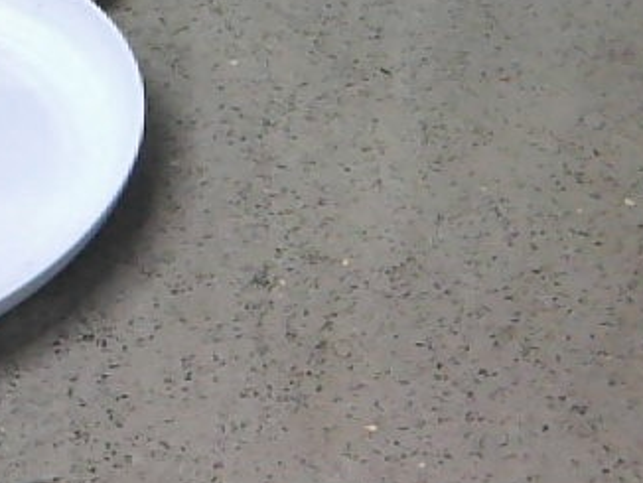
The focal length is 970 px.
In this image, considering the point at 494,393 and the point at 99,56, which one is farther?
the point at 99,56

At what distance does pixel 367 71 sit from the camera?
437mm

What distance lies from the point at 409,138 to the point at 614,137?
0.294 ft

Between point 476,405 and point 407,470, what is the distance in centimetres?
3.5

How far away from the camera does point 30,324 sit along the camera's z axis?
33.7 cm

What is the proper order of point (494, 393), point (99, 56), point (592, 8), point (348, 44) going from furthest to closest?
1. point (592, 8)
2. point (348, 44)
3. point (99, 56)
4. point (494, 393)

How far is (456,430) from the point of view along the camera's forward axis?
1.042 feet

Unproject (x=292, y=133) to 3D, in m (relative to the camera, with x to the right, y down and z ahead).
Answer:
(-0.012, -0.045, 0.408)

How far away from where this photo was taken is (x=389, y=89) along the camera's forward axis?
430 mm

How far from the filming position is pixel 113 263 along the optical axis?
1.171ft

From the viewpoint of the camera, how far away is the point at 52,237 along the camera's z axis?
1.170 feet

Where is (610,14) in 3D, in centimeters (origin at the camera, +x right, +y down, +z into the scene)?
(14.1, -11.0, 47.7)

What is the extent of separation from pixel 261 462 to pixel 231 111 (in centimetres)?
16.7

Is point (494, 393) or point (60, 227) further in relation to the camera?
point (60, 227)

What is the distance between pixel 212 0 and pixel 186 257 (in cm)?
15.7

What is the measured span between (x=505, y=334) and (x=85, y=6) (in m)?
0.214

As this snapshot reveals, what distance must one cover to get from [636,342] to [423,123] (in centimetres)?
13.2

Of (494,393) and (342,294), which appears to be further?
(342,294)

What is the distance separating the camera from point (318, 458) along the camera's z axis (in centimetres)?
30.8

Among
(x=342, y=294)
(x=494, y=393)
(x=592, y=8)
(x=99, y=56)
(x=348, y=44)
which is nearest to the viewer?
(x=494, y=393)

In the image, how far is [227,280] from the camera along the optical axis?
35.4 centimetres

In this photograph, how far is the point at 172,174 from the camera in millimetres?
389

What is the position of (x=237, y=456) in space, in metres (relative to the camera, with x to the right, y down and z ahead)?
(-0.027, 0.068, 0.307)
